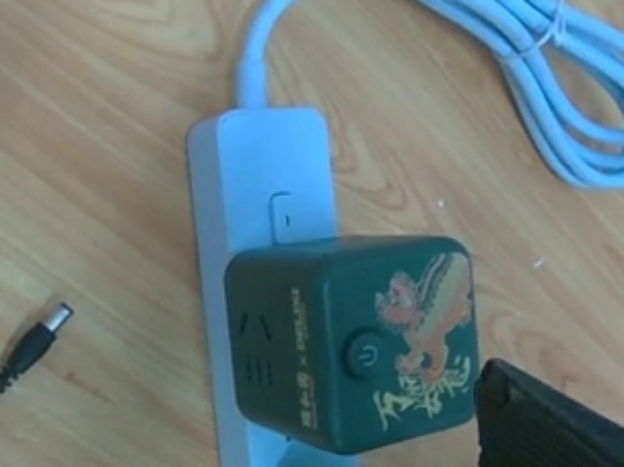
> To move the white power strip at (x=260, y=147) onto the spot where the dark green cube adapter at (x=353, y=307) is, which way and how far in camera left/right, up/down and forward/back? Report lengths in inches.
right: 0.9 inches / down: 2.0 inches / back: 2.1 inches
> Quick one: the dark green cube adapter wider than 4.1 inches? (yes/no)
no
